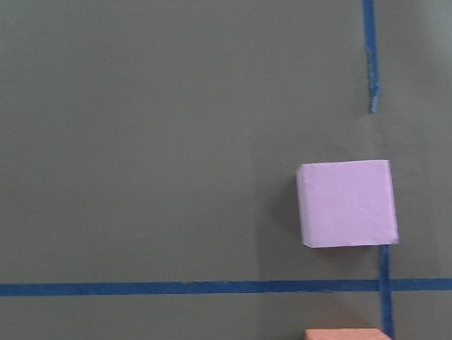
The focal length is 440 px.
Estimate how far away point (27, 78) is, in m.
0.385
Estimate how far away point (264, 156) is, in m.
0.382
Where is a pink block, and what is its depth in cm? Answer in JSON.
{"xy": [347, 202], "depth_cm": 32.0}
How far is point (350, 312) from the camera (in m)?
0.367
